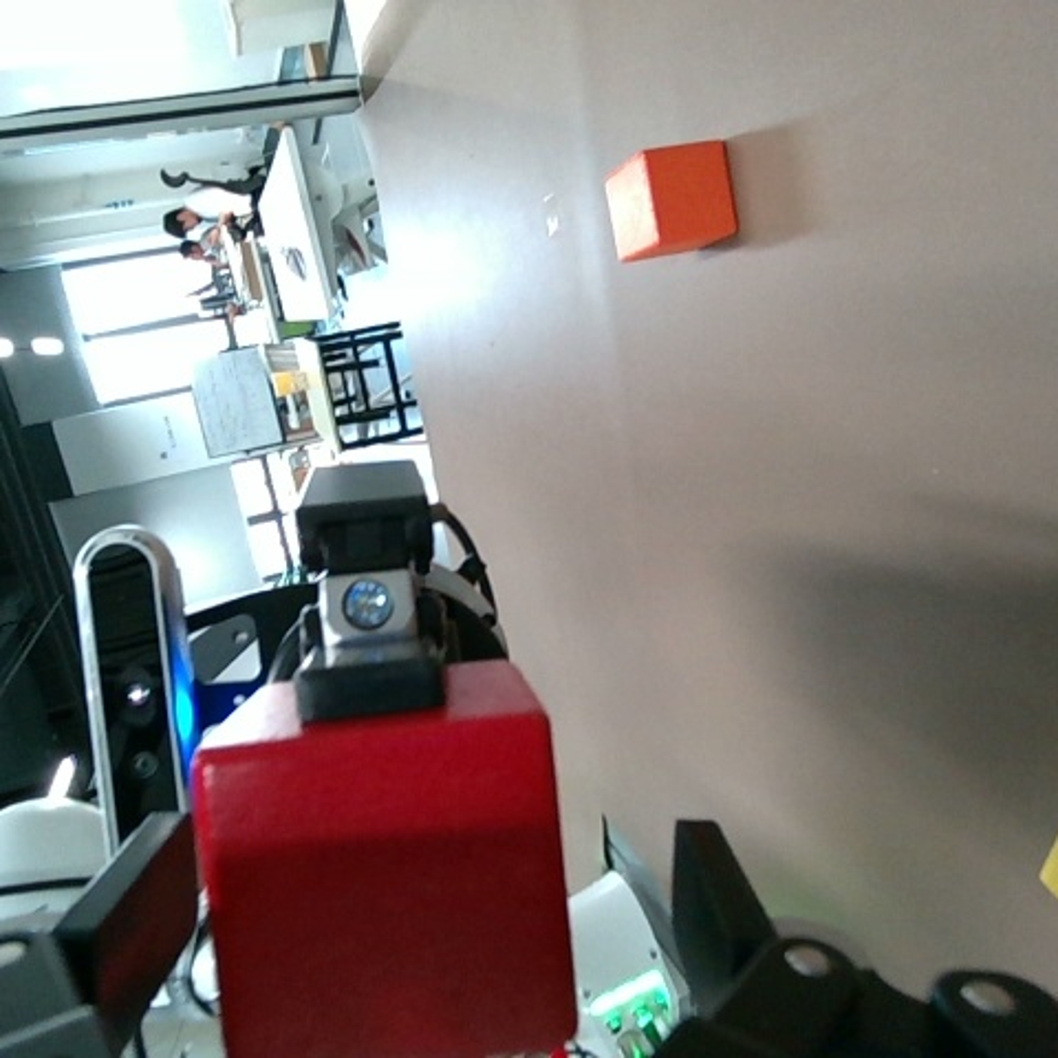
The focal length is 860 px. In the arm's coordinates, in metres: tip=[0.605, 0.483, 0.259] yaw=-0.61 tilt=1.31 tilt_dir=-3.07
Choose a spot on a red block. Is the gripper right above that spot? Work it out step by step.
Red block: pixel (384, 854)
Where the gripper would land: (443, 843)
Error right in the image ≈ 0.000 m
Error up in the image ≈ 0.005 m
Image right, in the arm's axes = (cos(yaw), sin(yaw)) = (cos(-0.61), sin(-0.61)) = (0.820, -0.573)
Image up, in the arm's axes = (-sin(yaw), cos(yaw)) = (0.573, 0.820)
Move = error right · image right + error up · image up = 0.000 · (0.820, -0.573) + 0.005 · (0.573, 0.820) = (0.003, 0.004) m
Goal = tip + move = (0.605, 0.483) + (0.003, 0.004) = (0.608, 0.487) m
Distance to move = √(0.003² + 0.004²) = 0.005 m
Lined up (within 0.02 m)? 0.005 < 0.02, so yes
